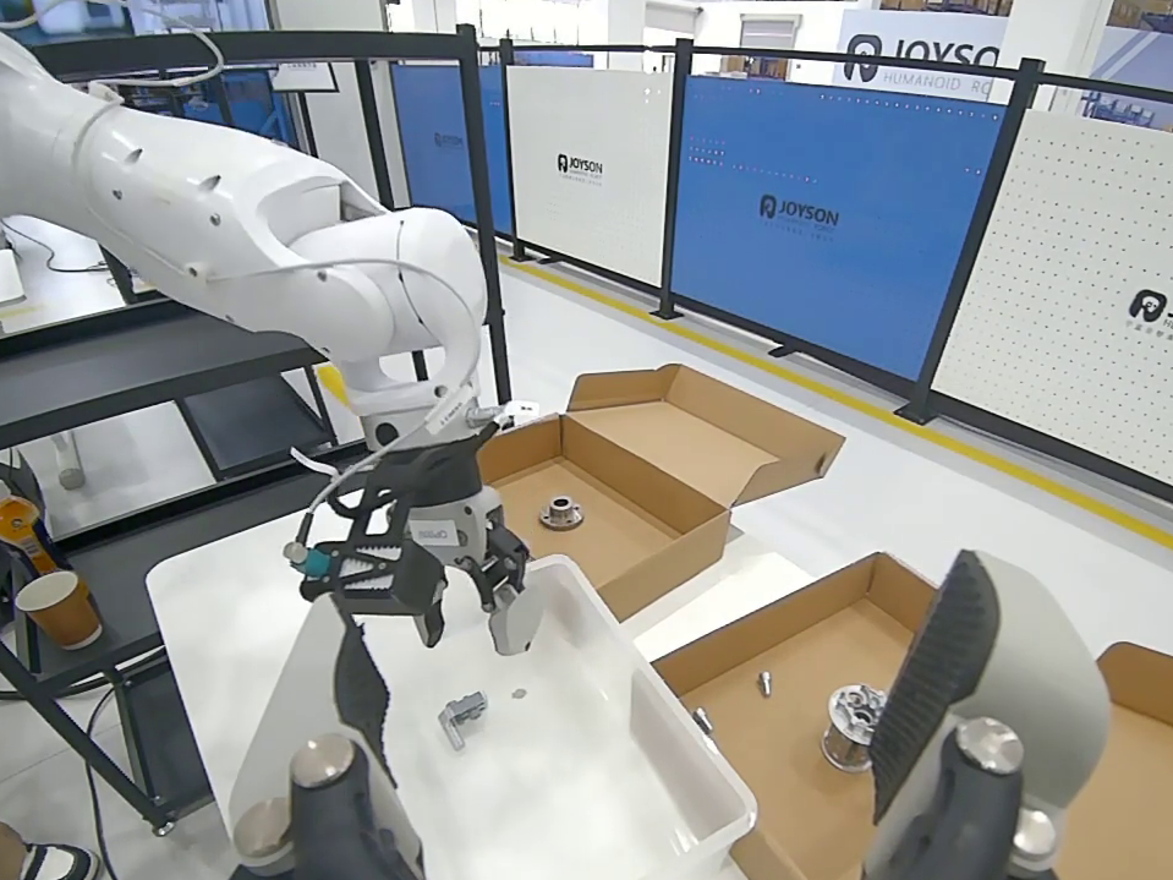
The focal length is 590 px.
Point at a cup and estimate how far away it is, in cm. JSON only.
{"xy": [59, 602], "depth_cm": 71.8}
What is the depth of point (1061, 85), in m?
1.575
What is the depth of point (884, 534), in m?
1.579
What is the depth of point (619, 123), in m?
2.554
